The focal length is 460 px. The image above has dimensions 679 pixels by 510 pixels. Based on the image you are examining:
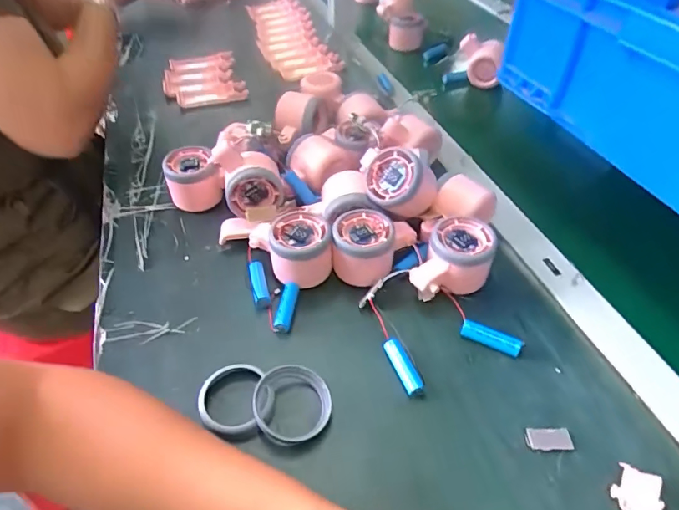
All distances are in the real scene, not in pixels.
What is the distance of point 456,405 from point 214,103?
568 mm

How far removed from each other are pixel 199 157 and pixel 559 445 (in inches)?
17.11

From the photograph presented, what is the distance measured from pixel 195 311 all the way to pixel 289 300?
0.087 m

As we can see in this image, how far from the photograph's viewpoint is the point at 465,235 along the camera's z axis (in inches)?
16.71

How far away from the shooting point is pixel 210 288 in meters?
0.446

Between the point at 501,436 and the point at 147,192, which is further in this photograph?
the point at 147,192

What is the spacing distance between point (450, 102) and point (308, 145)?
372mm

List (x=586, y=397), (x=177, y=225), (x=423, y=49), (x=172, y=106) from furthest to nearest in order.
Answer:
(x=423, y=49) > (x=172, y=106) > (x=177, y=225) > (x=586, y=397)

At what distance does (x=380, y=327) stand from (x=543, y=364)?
13.7 centimetres

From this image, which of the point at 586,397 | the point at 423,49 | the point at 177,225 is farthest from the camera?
the point at 423,49

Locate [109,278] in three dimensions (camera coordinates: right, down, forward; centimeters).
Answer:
(-22.5, 2.3, 45.6)

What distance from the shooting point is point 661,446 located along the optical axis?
336mm

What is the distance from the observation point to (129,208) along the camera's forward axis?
528mm

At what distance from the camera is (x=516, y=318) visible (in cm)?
41.3

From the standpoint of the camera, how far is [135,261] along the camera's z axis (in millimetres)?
472

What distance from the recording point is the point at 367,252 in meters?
0.416

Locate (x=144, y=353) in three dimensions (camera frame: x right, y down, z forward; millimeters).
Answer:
(-166, 84, 397)

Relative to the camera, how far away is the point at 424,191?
17.85 inches

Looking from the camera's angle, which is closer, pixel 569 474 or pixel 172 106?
pixel 569 474

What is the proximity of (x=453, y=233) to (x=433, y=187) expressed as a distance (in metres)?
0.057

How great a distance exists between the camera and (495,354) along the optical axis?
1.289ft

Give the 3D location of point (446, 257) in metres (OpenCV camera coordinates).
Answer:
(0.095, 0.003, 0.415)

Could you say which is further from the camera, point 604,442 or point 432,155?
point 432,155
